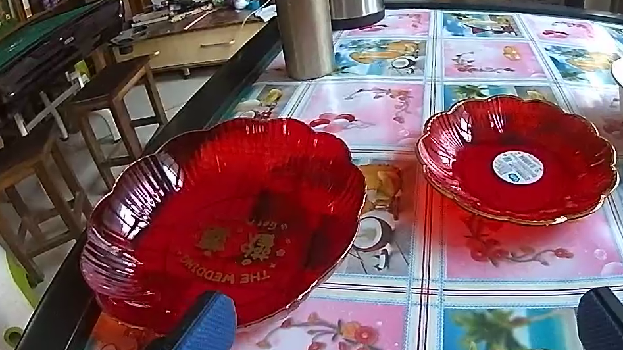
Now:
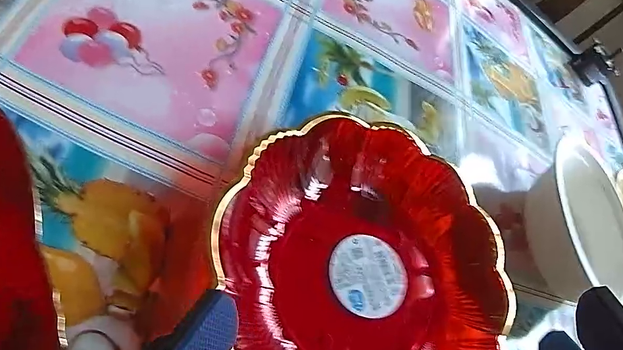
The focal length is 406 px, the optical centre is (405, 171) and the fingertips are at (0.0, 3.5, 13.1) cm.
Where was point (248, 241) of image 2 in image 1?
[439, 161]
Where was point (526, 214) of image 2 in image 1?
out of view
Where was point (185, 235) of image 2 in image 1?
[409, 172]
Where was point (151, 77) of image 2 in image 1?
[368, 127]
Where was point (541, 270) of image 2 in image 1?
out of view
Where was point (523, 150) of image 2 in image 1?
[615, 91]
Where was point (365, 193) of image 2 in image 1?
[499, 130]
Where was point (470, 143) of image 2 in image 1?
[569, 100]
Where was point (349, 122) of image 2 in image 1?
[474, 101]
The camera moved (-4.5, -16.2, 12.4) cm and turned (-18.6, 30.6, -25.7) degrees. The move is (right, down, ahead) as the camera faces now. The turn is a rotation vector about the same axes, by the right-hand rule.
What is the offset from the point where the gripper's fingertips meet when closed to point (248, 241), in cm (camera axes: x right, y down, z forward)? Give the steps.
Same point in image 1: (439, 161)
Lens distortion: small
Corrected for the turn = (439, 161) rotated by (18.6, -30.6, 25.7) degrees = (245, -19)
Disparity in y = -19 - 241 = -260 px
Pixels from centre = -19 - 171 = -190 px
Depth = (focal length * move down - pixels from centre * move ahead) / disparity = (406 * (-16.2) - (-190) * 12.4) / (-260) = (-6577.2 - (-2356)) / (-260) = -4221.2 / (-260) = 16.2 cm
Right of the camera ~ -6.7 cm
Down from the camera ~ 2.9 cm
From the fingertips = (right, down, depth) - fingertips = (-6.7, 2.9, 16.2) - (0.0, 3.5, 13.1) = (-6.7, -0.6, 3.1) cm
Is that point where the fingertips would close? no
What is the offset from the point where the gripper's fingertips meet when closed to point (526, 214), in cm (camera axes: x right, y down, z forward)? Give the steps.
Same point in image 1: out of view, so can't triangulate
Estimated depth ~ 30.4 cm
Right of the camera ~ 9.4 cm
Down from the camera ~ 3.3 cm
From the fingertips = (right, down, depth) - fingertips = (9.4, 3.3, 30.4) - (0.0, 3.5, 13.1) = (9.4, -0.2, 17.3) cm
Is that point where the fingertips would close? no
